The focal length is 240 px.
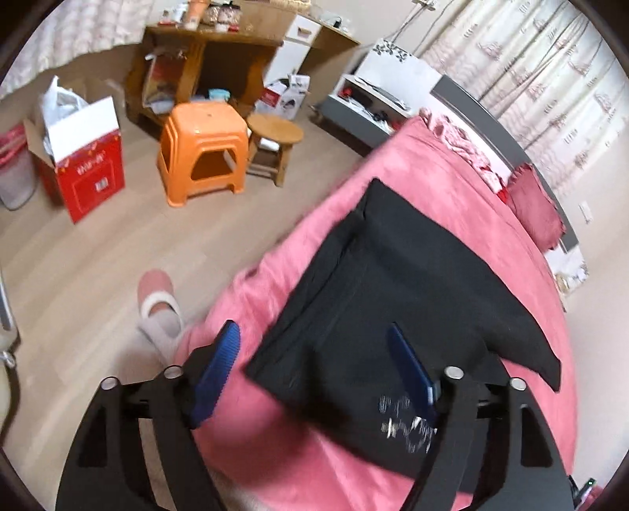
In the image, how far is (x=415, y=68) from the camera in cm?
120.7

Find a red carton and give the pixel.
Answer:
(86, 165)

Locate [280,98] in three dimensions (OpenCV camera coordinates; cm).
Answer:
(-19.1, -87.6, 107.1)

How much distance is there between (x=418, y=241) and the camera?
33.2 cm

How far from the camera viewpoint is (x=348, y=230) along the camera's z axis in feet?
0.98

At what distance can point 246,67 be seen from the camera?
883mm

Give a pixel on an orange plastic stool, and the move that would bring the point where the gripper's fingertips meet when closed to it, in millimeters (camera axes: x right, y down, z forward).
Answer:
[202,151], offset (-344, -373, 495)

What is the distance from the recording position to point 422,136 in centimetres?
89.4

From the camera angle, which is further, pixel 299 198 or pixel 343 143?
pixel 343 143

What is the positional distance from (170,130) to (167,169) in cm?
16.4

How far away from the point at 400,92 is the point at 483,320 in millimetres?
1742

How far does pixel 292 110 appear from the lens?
125.1 centimetres

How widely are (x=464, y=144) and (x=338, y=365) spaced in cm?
154.3

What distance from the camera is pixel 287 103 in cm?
115.8

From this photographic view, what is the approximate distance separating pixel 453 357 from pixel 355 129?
5.140 ft

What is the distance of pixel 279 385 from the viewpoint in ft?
0.53

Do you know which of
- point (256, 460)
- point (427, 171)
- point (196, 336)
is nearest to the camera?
point (256, 460)

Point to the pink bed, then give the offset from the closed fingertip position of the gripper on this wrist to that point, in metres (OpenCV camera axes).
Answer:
(440, 188), offset (0.332, -0.232, 0.436)

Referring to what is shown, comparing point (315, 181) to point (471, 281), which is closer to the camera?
point (471, 281)

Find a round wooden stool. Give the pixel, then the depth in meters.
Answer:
(276, 137), 0.821 meters

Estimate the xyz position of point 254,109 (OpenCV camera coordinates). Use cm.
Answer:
(-33.8, -83.5, 110.7)
